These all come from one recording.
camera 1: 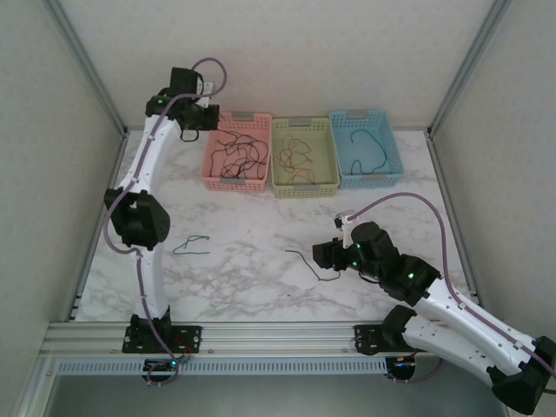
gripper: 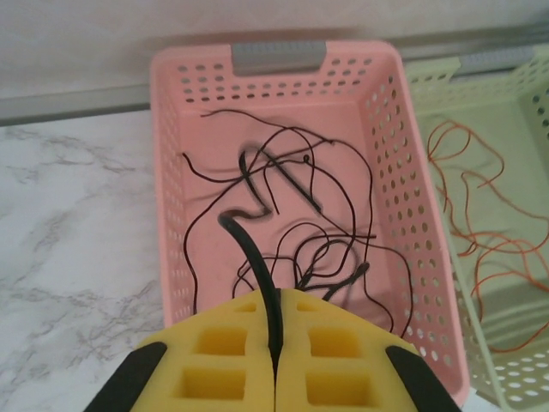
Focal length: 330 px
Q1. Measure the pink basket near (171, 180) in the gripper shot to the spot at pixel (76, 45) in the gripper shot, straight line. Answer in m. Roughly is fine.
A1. 0.14

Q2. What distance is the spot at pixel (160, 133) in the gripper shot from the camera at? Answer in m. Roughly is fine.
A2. 0.25

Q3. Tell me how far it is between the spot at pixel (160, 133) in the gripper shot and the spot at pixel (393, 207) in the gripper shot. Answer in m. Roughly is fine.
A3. 0.22

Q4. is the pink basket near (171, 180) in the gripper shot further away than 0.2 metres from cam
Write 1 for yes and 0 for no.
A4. 1

